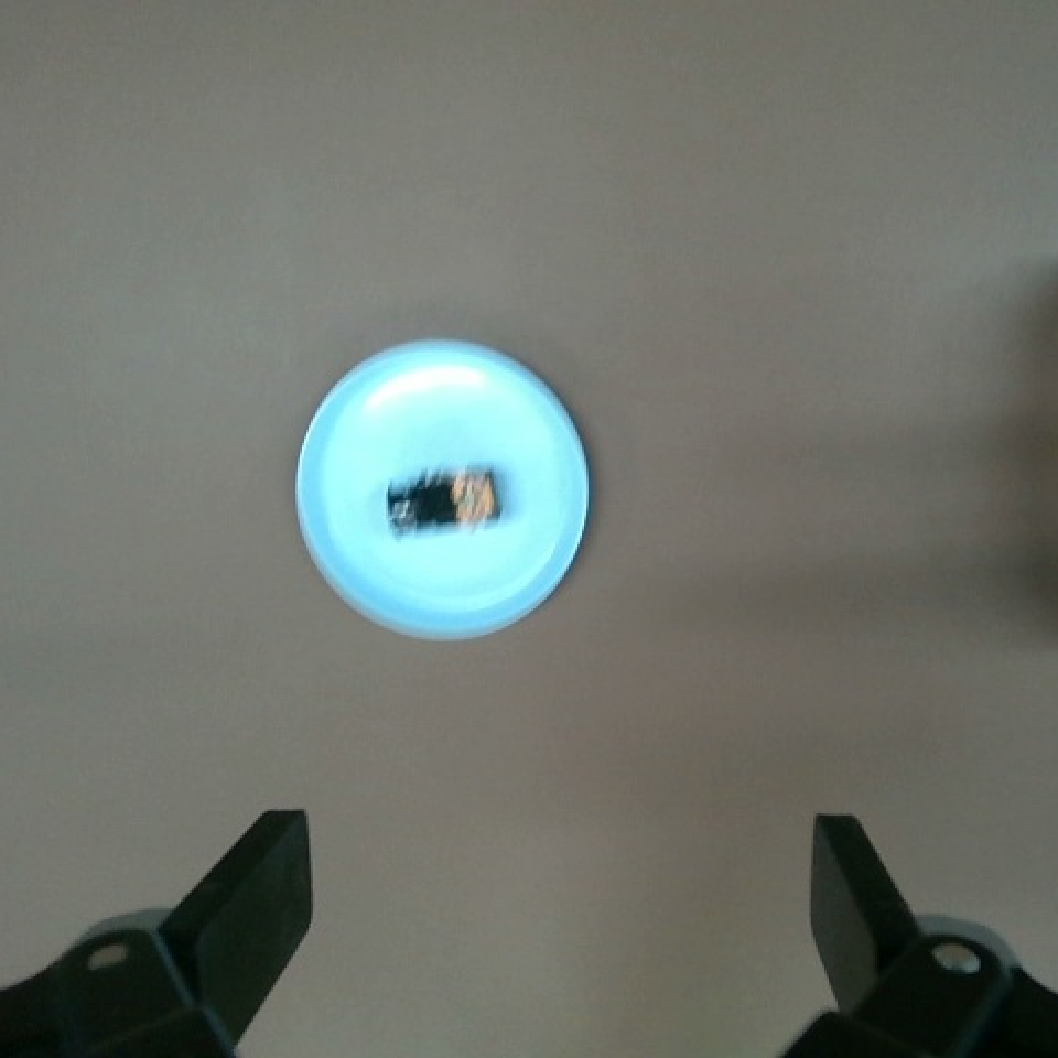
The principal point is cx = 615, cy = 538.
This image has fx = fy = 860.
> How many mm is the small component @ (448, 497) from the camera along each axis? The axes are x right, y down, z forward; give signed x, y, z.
(-107, -27, 549)
